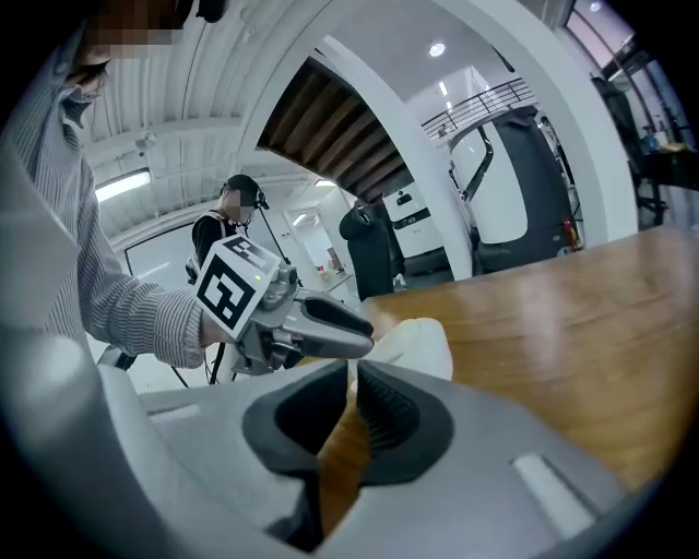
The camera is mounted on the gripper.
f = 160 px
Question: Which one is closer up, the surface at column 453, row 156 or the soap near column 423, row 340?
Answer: the soap near column 423, row 340

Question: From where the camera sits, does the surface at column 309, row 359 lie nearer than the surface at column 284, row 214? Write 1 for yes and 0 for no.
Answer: 1

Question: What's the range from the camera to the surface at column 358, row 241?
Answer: 96.1 cm

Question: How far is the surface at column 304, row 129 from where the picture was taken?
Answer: 159.7 cm

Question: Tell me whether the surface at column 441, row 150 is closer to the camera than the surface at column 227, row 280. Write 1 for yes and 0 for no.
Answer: 0

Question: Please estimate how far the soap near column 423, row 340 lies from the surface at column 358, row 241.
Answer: 83.9 cm

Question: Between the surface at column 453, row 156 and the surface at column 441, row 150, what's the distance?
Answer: 492.3 cm

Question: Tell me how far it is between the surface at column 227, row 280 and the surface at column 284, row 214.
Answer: 365.4 cm

